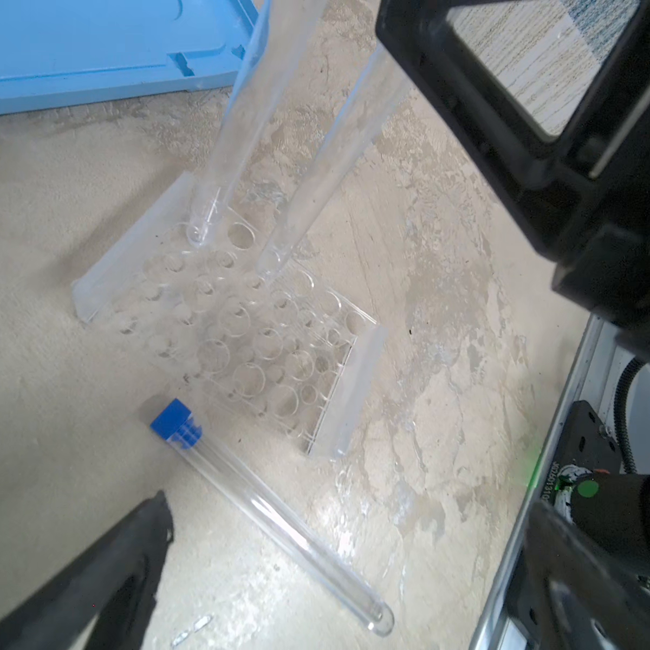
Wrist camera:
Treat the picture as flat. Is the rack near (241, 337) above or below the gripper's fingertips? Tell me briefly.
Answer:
In the picture, the rack near (241, 337) is above the gripper's fingertips.
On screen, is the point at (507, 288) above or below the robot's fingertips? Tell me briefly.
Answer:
In the camera image, the point at (507, 288) is above the robot's fingertips.
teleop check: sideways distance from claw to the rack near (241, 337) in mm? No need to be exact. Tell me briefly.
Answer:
About 57 mm left, I think.
